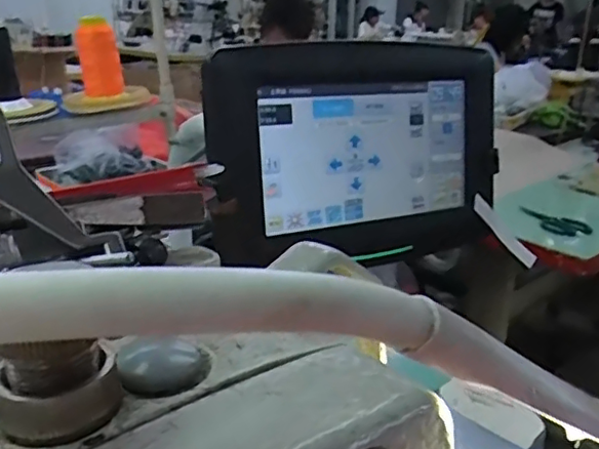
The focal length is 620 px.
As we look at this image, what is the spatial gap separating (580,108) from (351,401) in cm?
215.7

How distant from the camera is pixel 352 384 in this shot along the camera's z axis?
0.102 meters

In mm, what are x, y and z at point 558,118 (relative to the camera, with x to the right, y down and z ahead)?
(870, -356, 2058)

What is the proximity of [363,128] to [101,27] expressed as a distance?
60.3 centimetres

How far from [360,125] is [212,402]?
0.300 meters

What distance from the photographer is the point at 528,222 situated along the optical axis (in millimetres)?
1288

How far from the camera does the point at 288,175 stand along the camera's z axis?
36.3 cm

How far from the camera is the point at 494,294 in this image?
4.801ft

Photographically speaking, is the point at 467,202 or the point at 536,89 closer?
the point at 467,202

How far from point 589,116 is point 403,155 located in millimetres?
1863

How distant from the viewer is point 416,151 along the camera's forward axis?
15.87 inches

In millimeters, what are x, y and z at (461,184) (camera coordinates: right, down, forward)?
(110, -28, 420)

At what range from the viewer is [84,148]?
46.40 inches

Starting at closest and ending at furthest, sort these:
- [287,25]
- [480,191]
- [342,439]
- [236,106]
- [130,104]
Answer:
1. [342,439]
2. [236,106]
3. [480,191]
4. [130,104]
5. [287,25]

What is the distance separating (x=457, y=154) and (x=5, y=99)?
0.646 meters

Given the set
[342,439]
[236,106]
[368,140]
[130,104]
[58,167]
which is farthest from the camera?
[58,167]

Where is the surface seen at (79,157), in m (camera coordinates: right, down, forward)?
(-0.418, -0.128, 1.188)

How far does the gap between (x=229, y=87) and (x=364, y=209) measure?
0.374ft

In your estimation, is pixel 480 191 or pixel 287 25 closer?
pixel 480 191

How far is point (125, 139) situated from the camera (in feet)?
4.096

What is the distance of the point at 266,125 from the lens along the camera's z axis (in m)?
0.350

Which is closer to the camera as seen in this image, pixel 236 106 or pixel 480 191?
pixel 236 106

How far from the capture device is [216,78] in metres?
0.340
